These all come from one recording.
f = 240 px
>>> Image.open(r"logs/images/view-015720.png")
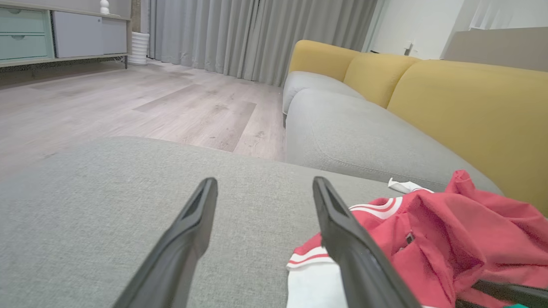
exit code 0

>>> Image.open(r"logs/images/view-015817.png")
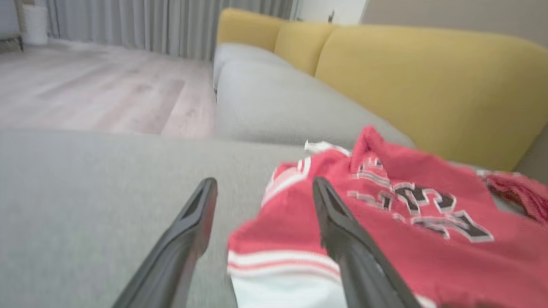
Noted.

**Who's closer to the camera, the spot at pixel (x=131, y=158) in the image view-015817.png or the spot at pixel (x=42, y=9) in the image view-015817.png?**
When the spot at pixel (x=131, y=158) in the image view-015817.png and the spot at pixel (x=42, y=9) in the image view-015817.png are compared by distance to the camera, the closer is the spot at pixel (x=131, y=158) in the image view-015817.png.

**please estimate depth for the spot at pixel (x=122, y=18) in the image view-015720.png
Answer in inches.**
The camera depth at the spot at pixel (x=122, y=18) in the image view-015720.png is 86.9 inches.

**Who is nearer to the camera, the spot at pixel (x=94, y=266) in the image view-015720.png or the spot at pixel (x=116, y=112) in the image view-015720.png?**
In the comparison between the spot at pixel (x=94, y=266) in the image view-015720.png and the spot at pixel (x=116, y=112) in the image view-015720.png, the closer to the camera is the spot at pixel (x=94, y=266) in the image view-015720.png.

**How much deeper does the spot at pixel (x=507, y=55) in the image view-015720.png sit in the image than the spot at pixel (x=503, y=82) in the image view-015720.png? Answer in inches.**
Measured from the camera, the spot at pixel (x=507, y=55) in the image view-015720.png sits behind the spot at pixel (x=503, y=82) in the image view-015720.png by 13.4 inches.

